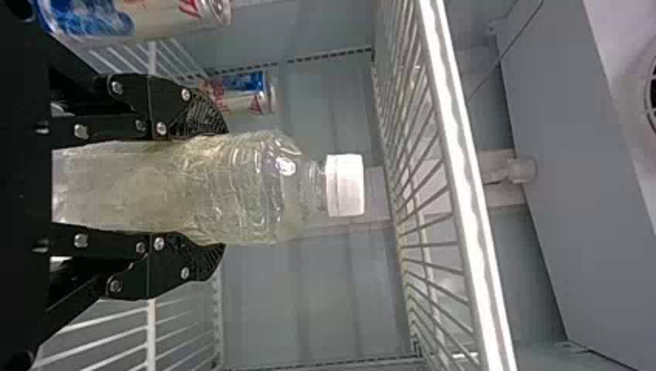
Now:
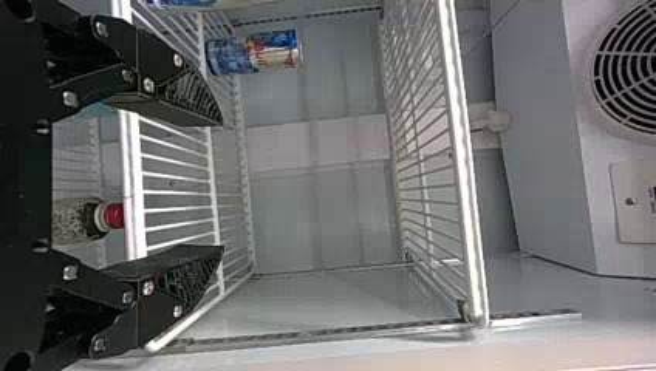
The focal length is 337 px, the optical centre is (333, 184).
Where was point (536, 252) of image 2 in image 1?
[590, 346]
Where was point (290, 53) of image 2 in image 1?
[255, 97]
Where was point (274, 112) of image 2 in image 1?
hidden
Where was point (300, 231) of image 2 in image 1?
[282, 311]
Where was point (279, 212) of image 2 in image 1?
[256, 288]
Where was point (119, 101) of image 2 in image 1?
moved
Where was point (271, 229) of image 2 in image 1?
[246, 309]
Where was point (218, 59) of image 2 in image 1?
hidden
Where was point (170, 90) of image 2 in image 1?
moved
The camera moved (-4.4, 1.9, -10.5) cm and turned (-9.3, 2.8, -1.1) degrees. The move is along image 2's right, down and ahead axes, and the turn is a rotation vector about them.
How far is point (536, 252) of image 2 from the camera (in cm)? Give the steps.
Match in image 1: (590, 346)
Lens distortion: small
Without the rotation = (590, 346) rotated by (9.3, -2.8, 1.1) degrees = (548, 283)
Parallax in y = 283 - 252 = 31 px
Pixels from centre = 283 - 184 = 99 px
Depth = (focal length * move down - pixels from centre * move ahead) / parallax = (337 * 1.9 - 99 * (-10.5)) / 31 = (640.3 - (-1039.5)) / 31 = 1679.8 / 31 = 54.2 cm
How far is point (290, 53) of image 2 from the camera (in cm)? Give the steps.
Match in image 1: (255, 97)
Lens distortion: small
Without the rotation = (255, 97) rotated by (9.3, -2.8, 1.1) degrees = (235, 32)
Parallax in x = 235 - 290 = -55 px
Pixels from centre = 235 - 333 = -98 px
Depth = (focal length * move right - pixels from centre * move ahead) / parallax = (337 * (-4.4) - (-98) * (-10.5)) / (-55) = (-1482.8 - 1029) / (-55) = -2511.8 / (-55) = 45.7 cm
